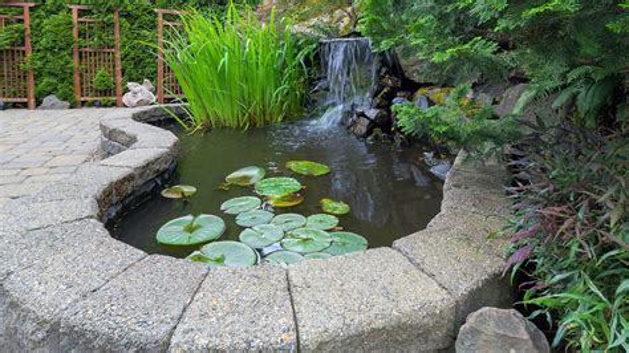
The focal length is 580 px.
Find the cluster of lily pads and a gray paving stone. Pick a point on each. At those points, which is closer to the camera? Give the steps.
Cluster of lily pads: pixel (263, 222), depth ≈ 233.4 cm
Gray paving stone: pixel (458, 270), depth ≈ 166.2 cm
Comparison: 166.2 < 233.4
Answer: gray paving stone
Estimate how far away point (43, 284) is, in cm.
160.5
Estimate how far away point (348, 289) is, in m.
1.585
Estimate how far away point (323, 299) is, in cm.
155.3
